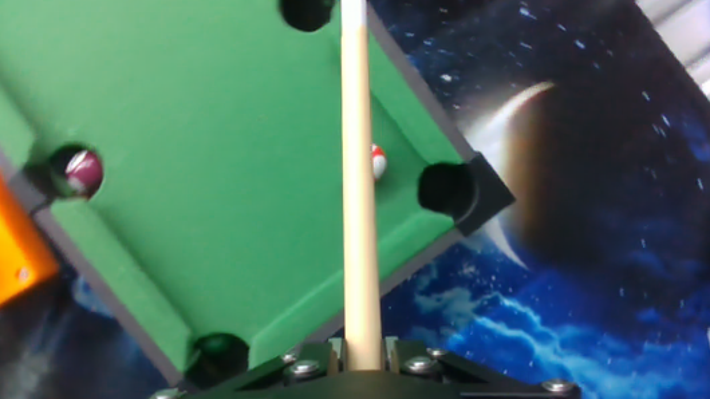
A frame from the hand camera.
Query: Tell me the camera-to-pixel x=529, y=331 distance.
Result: 43.9 centimeters
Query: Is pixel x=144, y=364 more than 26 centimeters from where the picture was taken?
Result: yes
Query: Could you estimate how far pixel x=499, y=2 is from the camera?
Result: 42.1 centimeters
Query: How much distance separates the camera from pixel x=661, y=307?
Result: 43.9 centimeters
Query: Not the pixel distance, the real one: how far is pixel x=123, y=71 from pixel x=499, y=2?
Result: 25.4 centimeters
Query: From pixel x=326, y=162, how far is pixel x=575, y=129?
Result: 18.7 centimeters
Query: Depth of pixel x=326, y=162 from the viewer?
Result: 37.2 centimeters
